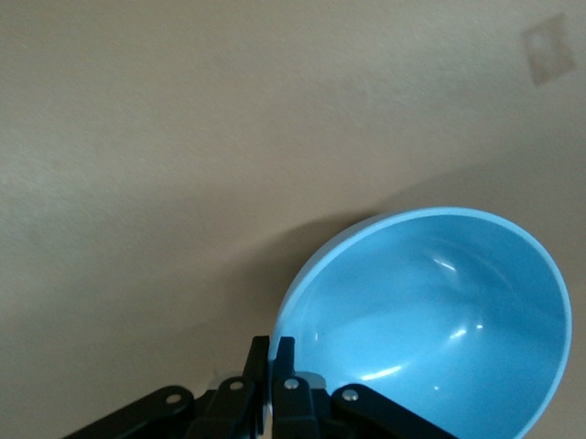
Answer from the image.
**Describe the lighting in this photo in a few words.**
Dim, with a soft shadow

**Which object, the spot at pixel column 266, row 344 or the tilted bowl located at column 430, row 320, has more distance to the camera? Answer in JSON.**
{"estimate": "tilted bowl located at column 430, row 320"}

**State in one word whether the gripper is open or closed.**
Closed

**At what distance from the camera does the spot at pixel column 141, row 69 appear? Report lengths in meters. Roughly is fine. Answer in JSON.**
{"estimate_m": 0.16}

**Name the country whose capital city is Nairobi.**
Kenya

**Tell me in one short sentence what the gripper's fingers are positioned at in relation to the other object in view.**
The black gripper fingers are at the rim of the blue bowl.

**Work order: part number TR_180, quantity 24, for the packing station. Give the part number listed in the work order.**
The part number is TR_180.

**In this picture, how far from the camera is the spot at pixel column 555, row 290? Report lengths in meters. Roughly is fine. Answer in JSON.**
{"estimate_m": 0.15}

